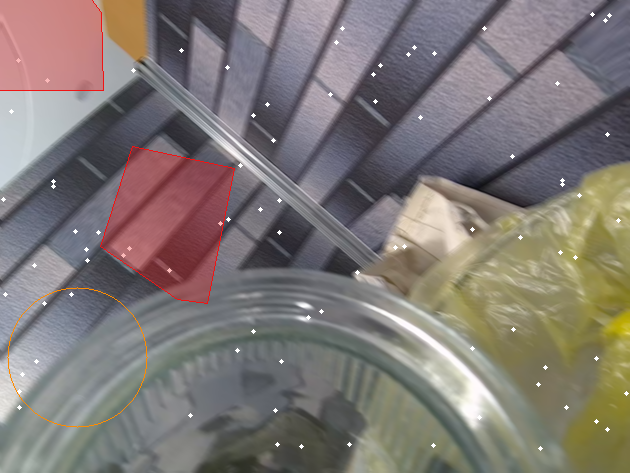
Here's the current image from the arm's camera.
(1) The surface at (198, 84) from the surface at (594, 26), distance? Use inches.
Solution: Roughly 28.4 inches in a straight line.
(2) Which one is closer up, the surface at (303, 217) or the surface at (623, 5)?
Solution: Pretty sure it's the surface at (623, 5).
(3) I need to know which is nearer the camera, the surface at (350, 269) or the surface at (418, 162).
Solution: Closer: the surface at (418, 162)
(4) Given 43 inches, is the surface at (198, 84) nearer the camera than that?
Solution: Yes
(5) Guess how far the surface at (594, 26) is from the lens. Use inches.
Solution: Looks like 18.6 inches.
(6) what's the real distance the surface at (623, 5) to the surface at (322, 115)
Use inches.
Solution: That's roughly 16.9 inches.
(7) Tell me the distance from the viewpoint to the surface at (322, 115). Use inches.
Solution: 29.5 inches, roughly.
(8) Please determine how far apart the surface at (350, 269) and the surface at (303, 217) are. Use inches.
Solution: Roughly 7.1 inches in a straight line.
